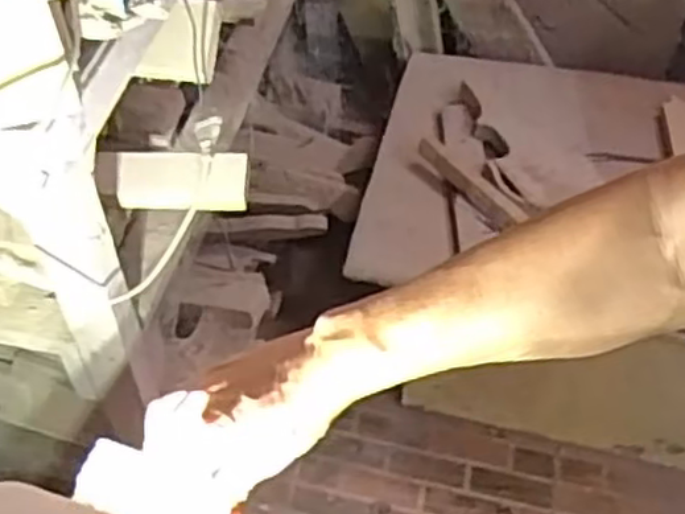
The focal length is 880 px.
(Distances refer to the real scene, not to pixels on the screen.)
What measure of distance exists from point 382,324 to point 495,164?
85.7cm

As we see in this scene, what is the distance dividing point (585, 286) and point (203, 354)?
0.77 meters

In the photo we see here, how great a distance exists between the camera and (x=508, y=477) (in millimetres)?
1432

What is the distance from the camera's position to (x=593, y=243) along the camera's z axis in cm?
46.8

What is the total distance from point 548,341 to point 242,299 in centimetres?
74.0

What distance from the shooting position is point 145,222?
1.04m

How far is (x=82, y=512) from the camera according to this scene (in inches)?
12.31

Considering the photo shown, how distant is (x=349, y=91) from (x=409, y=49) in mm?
144

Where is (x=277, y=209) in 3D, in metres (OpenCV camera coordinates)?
(-0.104, -0.079, 1.377)

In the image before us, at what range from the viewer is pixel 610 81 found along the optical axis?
1657 millimetres

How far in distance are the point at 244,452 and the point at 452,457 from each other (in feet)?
3.07

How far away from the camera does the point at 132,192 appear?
0.93 meters

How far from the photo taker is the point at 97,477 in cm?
63.8

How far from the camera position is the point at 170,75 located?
3.195 feet

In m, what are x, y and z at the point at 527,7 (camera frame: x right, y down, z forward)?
(0.345, -0.471, 1.615)

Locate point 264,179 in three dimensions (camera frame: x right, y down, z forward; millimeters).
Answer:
(-126, -128, 1387)

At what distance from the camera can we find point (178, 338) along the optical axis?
3.820 ft

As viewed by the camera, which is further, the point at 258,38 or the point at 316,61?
the point at 316,61

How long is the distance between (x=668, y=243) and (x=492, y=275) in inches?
3.75

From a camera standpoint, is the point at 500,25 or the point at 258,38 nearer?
the point at 258,38
